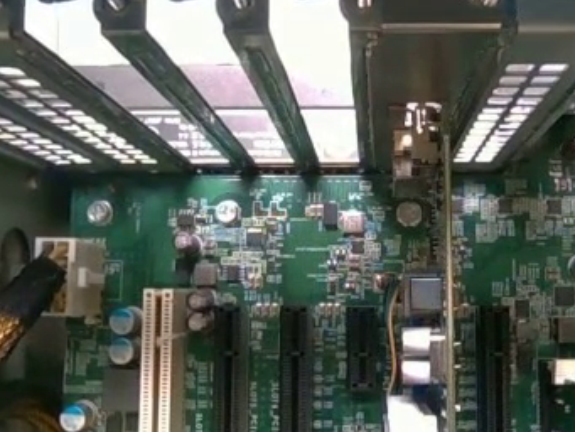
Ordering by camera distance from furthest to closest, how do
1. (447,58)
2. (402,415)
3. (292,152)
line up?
(292,152) → (402,415) → (447,58)

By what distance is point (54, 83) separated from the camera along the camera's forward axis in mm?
139

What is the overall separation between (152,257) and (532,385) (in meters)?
0.128

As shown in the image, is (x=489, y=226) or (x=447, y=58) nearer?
(x=447, y=58)

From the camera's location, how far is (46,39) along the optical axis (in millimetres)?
124

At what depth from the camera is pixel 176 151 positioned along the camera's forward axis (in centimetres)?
19.9

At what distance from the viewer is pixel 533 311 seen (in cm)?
20.2

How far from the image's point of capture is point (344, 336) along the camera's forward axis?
0.684 feet

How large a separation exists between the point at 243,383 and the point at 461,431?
0.228 ft

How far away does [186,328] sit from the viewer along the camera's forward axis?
20.9 cm

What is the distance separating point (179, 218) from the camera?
0.723ft

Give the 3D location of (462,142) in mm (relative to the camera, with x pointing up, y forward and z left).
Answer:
(20, 175, -47)

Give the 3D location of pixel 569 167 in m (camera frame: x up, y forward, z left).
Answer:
(0.016, 0.207, -0.091)

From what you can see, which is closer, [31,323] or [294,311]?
[31,323]

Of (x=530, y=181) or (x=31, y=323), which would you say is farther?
(x=530, y=181)

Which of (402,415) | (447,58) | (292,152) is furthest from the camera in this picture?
(292,152)

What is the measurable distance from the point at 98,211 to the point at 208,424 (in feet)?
0.253

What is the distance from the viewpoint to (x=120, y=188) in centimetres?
22.5

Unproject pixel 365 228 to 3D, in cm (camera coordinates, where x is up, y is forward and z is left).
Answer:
(-0.4, 21.3, -2.5)

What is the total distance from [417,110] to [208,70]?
4.6 cm

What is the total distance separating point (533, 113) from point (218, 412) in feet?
0.428

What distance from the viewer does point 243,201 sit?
21.9 centimetres

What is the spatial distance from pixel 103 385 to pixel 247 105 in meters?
0.107
